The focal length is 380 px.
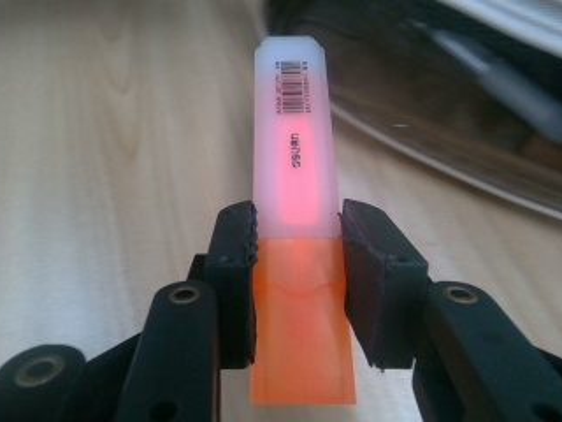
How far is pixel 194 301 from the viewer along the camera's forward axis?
0.067 m

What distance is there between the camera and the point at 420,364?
7.3 centimetres

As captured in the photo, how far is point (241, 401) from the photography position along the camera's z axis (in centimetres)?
12.5

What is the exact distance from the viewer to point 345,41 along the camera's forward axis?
0.611ft

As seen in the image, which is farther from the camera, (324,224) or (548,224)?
(548,224)

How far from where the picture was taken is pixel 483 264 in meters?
0.145

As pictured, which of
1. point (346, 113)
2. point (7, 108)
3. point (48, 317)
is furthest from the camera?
point (7, 108)

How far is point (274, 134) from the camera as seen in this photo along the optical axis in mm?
103

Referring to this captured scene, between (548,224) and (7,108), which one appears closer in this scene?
(548,224)

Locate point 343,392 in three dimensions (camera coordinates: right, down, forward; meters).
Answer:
(0.013, 0.038, 0.080)

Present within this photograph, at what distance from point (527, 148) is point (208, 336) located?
150mm

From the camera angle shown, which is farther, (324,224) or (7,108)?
(7,108)

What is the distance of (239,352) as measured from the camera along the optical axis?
75 millimetres

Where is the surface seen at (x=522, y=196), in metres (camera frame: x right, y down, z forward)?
(0.091, -0.006, 0.148)

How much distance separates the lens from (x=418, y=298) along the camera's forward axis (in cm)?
7.2

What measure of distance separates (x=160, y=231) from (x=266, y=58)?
0.255 feet

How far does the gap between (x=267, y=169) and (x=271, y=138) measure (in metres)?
0.010

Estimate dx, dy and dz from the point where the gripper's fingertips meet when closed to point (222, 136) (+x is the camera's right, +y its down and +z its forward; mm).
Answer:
(-31, -42, 60)

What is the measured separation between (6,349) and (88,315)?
3.1cm

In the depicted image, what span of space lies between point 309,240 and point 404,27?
136 millimetres

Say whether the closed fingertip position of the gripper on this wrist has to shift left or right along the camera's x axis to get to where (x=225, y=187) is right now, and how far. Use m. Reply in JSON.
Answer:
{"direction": "left", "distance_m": 0.027}

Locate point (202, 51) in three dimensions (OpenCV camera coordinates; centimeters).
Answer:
(-4.1, -8.3, 19.7)

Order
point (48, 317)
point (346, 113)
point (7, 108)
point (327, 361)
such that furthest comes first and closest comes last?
point (7, 108)
point (346, 113)
point (48, 317)
point (327, 361)

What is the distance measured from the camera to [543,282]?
141 millimetres

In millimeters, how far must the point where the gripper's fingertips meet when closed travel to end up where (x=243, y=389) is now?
56

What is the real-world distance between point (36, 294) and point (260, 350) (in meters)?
0.109

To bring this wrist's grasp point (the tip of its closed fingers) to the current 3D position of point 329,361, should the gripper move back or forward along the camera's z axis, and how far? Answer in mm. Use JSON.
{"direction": "back", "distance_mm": 32}
